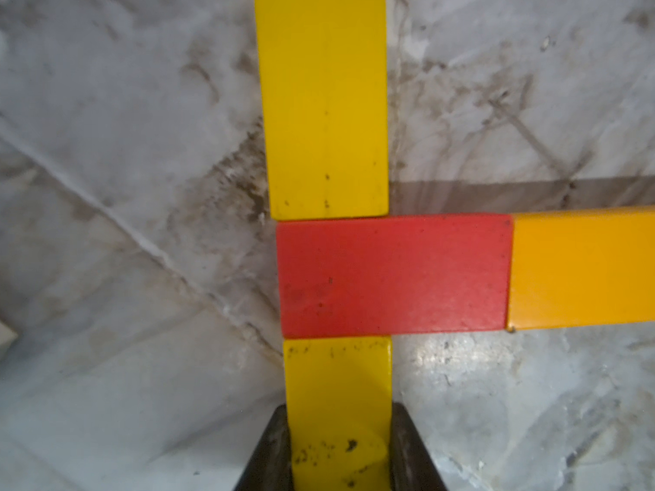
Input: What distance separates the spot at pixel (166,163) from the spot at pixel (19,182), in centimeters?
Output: I'd say 4.2 cm.
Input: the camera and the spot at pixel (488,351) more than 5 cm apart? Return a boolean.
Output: True
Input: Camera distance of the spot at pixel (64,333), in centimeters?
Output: I'd say 9.4 cm.
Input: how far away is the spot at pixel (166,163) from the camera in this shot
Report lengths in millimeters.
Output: It's about 87 mm away.
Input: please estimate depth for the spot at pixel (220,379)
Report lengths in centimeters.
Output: Roughly 9.6 cm from the viewpoint.
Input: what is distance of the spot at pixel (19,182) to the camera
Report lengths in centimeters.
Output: Close to 8.8 cm.
